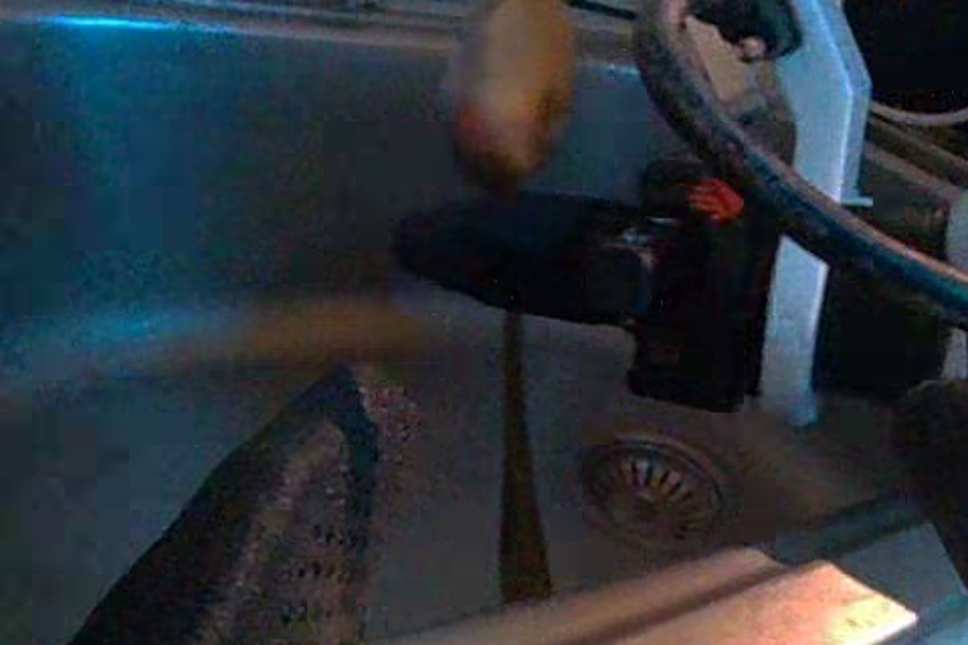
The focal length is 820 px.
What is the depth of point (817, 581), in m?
0.14
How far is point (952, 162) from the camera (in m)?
0.40
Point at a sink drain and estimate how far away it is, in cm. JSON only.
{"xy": [651, 488], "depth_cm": 44.1}
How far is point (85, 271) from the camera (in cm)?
37.6
